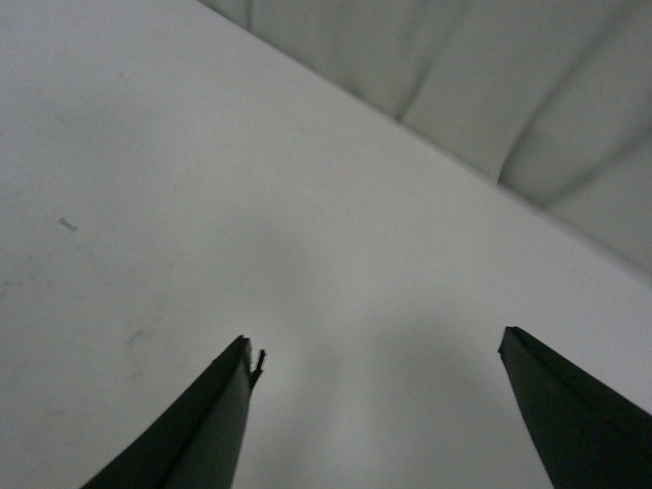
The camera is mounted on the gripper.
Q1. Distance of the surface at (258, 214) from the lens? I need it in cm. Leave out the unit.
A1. 23.4

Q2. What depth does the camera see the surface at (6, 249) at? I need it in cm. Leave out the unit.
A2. 18.1

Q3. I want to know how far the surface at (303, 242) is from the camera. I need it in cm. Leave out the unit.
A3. 23.1

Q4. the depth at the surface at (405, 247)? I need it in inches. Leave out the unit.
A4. 9.9

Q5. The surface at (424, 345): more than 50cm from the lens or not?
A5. No.

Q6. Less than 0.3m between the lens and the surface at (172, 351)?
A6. Yes.

